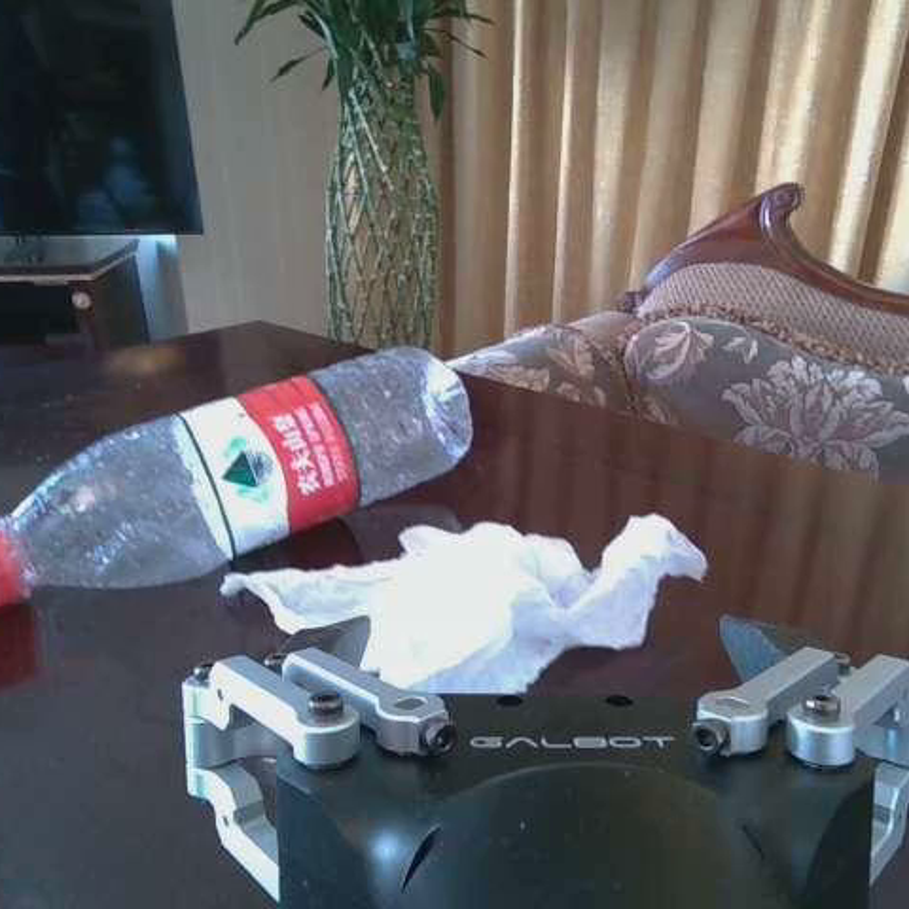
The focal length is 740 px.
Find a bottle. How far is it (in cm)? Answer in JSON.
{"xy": [184, 491], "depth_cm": 28.4}
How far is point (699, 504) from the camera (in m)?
0.37
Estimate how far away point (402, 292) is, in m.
2.07
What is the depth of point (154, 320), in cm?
239.4
